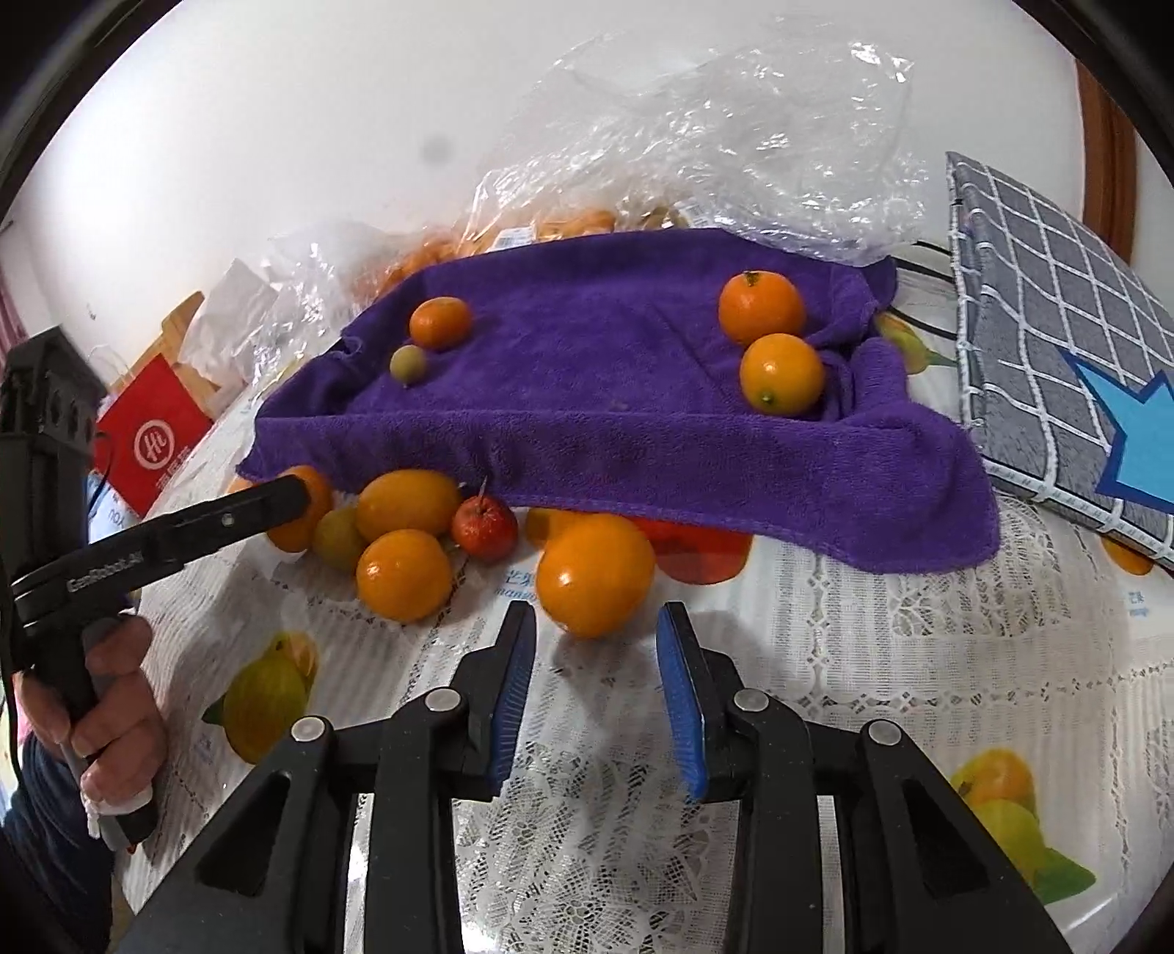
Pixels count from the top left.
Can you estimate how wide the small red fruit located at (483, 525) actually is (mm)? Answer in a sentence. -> To fit around the small red fruit located at (483, 525), the fingers should spread 24 millimeters.
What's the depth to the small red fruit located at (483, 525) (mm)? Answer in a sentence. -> The scene depth at the small red fruit located at (483, 525) is 151 millimeters.
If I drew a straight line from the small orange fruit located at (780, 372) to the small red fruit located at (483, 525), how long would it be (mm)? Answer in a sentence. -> The small orange fruit located at (780, 372) and the small red fruit located at (483, 525) are 121 millimeters apart.
